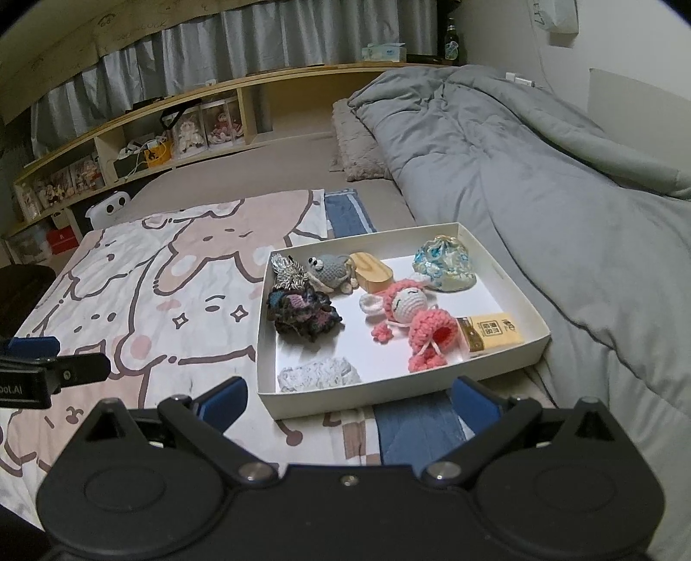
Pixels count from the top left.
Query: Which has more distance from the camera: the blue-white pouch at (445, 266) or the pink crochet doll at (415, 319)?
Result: the blue-white pouch
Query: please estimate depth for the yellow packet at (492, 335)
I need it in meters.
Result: 0.338 m
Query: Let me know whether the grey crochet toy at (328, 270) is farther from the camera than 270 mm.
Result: yep
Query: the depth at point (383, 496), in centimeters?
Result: 4.9 cm
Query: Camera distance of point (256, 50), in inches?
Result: 43.1 in
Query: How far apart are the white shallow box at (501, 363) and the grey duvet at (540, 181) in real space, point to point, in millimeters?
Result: 313 mm
